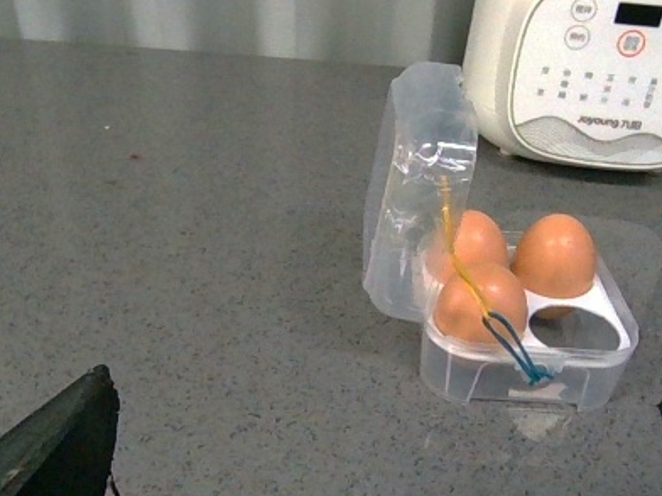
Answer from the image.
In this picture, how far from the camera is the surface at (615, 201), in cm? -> 50.7
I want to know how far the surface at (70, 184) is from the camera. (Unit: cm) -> 48.2
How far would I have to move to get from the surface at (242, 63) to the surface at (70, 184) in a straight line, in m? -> 0.320
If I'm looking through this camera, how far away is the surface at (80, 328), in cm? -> 34.8
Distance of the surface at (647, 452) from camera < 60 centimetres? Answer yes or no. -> Yes.
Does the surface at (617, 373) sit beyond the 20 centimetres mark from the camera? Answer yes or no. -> Yes.
